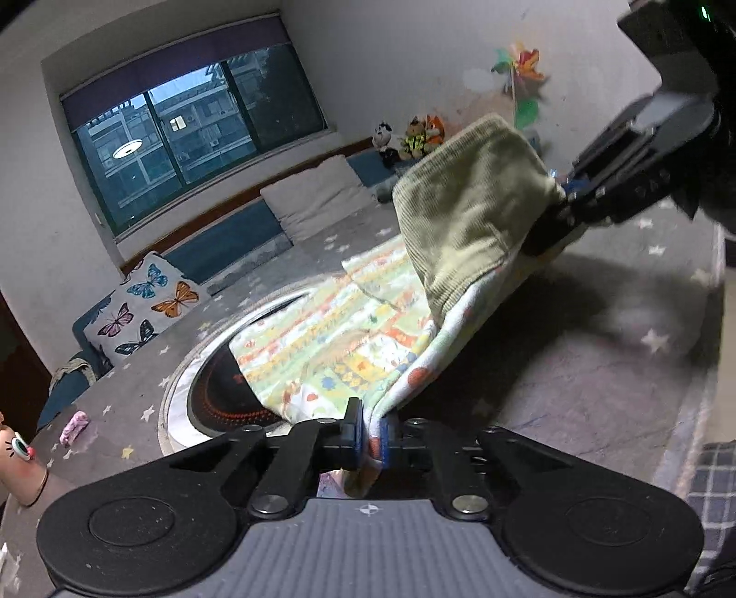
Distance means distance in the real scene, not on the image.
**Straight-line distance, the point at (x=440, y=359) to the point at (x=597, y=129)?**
1737 mm.

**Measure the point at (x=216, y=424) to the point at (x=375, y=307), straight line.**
189 mm.

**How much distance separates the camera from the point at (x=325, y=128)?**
2764 mm.

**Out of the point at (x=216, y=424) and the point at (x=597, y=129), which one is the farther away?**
The point at (x=597, y=129).

